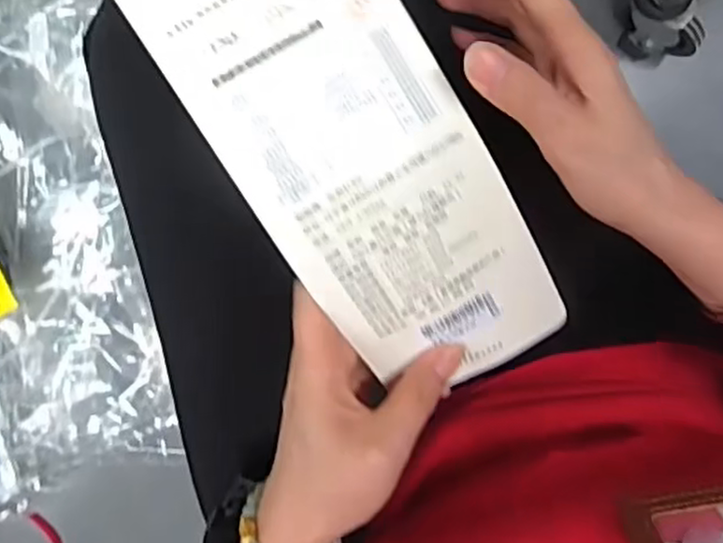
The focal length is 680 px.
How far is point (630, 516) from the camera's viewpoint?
248 mm

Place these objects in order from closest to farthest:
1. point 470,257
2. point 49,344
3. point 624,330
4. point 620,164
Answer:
point 620,164
point 470,257
point 624,330
point 49,344

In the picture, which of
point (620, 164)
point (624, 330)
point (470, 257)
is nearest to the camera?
point (620, 164)

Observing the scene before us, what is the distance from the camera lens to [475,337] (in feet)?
1.00

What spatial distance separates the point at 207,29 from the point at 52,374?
583mm

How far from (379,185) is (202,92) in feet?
0.24

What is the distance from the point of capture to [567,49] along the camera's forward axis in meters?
0.26

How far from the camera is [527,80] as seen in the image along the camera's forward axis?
0.24 metres

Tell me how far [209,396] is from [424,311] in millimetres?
195

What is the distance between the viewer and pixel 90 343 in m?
0.75

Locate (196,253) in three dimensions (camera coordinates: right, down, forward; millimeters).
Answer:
(-95, -14, 415)

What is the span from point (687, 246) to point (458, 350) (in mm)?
107

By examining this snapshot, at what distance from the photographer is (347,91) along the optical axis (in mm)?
256

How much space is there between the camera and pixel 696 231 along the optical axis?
26.5 centimetres

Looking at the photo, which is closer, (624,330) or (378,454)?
(378,454)

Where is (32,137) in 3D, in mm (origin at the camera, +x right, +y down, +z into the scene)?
(-350, -149, 754)

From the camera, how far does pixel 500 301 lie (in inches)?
11.76

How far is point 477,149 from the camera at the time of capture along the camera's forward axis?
0.871 feet

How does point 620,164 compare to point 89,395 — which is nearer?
point 620,164

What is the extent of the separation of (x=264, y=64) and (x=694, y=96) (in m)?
0.81

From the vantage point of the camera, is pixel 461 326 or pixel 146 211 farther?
pixel 146 211

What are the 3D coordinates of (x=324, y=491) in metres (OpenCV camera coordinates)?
(-0.013, 0.087, 0.294)

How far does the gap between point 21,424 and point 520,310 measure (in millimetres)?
631
